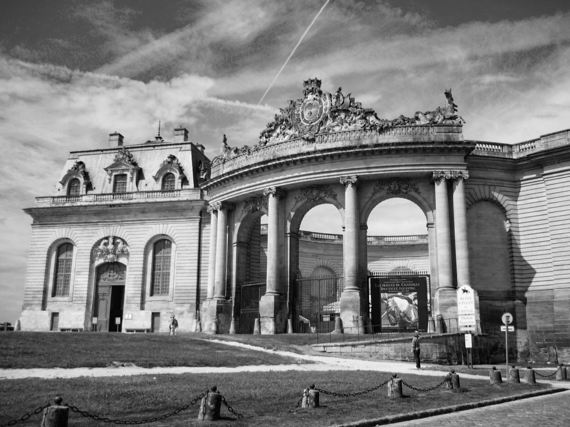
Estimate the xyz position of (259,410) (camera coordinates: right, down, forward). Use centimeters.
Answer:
(-61, 467, 1375)

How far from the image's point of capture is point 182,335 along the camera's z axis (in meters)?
37.9

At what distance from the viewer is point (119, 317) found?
50.4 m

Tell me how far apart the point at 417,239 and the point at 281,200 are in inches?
1031

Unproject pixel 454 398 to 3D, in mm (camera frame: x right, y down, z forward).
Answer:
(4952, 5410, 16938)

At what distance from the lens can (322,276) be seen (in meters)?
41.6

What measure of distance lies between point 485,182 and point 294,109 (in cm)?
1438

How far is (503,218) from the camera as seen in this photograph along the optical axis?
130ft

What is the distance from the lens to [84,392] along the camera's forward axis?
48.0 feet

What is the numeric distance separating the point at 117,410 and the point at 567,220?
107 feet

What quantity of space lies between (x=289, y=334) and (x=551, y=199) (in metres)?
19.2

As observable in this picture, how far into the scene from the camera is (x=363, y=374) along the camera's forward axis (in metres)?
21.2

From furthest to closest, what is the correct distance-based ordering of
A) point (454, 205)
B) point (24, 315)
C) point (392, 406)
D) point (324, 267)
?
point (324, 267)
point (24, 315)
point (454, 205)
point (392, 406)

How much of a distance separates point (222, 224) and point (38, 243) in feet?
62.2

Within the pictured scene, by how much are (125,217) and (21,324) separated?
12.8 metres

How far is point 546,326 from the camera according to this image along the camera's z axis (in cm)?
3641

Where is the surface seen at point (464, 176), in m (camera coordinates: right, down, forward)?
(11.48, -2.35, 37.09)

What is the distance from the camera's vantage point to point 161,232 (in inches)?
1951

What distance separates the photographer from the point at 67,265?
5191 centimetres

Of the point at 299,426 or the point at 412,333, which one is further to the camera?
the point at 412,333

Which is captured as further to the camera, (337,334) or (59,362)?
(337,334)

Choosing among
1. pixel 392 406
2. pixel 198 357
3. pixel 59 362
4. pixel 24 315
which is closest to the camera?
pixel 392 406

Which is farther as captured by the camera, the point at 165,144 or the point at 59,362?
the point at 165,144
